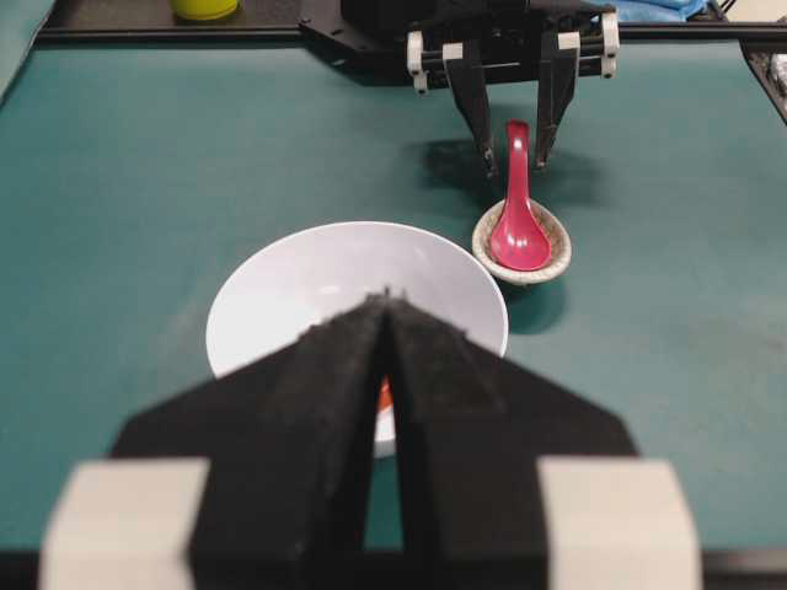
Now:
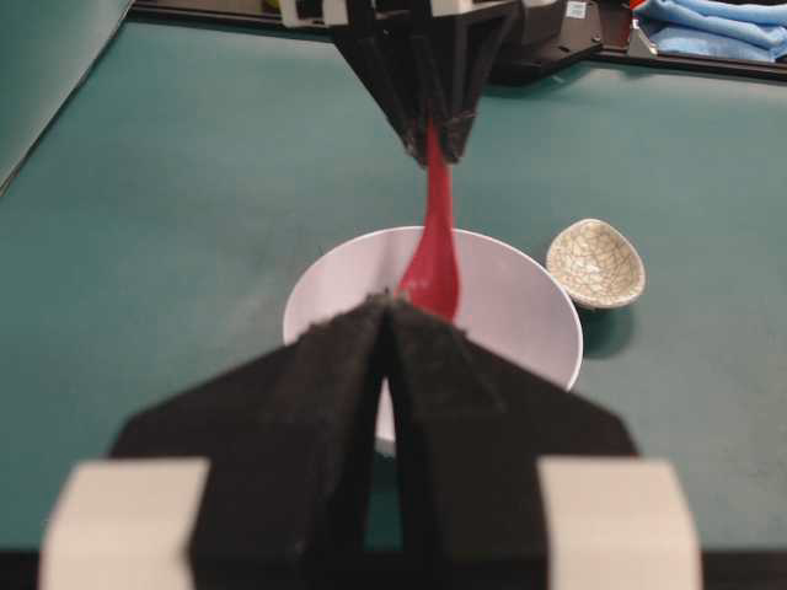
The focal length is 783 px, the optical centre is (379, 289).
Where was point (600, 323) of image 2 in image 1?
[532, 300]
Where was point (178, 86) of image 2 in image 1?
[92, 109]
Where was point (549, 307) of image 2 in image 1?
[472, 289]
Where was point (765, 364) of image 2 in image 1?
[695, 320]
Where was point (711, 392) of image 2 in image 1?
[644, 354]
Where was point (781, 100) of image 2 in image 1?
[694, 58]
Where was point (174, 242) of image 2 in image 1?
[97, 267]
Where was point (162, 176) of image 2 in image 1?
[82, 202]
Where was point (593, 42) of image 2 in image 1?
hidden
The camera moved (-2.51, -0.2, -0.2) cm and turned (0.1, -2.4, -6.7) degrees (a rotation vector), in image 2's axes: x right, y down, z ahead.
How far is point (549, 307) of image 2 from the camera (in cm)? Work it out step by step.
Same point in image 1: (472, 289)
Lens distortion: small
Without the rotation = (472, 289) rotated by (-0.1, 2.4, 6.7) degrees = (505, 303)
Parallax in x = 505 - 549 = -44 px
Pixels from centre = 505 - 379 = 126 px
Depth = (focal length * move right - pixels from centre * move ahead) / parallax = (783 * (-2.51) - 126 * (-0.2)) / (-44) = (-1965.33 - (-25.2)) / (-44) = -1940.13 / (-44) = 44.1 cm
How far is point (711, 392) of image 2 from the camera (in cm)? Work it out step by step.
Same point in image 1: (644, 354)
Lens distortion: small
Without the rotation = (644, 354) rotated by (-0.1, 2.4, 6.7) degrees = (671, 389)
Parallax in x = 671 - 711 = -40 px
Pixels from centre = 671 - 379 = 292 px
Depth = (focal length * move right - pixels from centre * move ahead) / parallax = (783 * (-2.51) - 292 * (-0.2)) / (-40) = (-1965.33 - (-58.4)) / (-40) = -1906.93 / (-40) = 47.7 cm
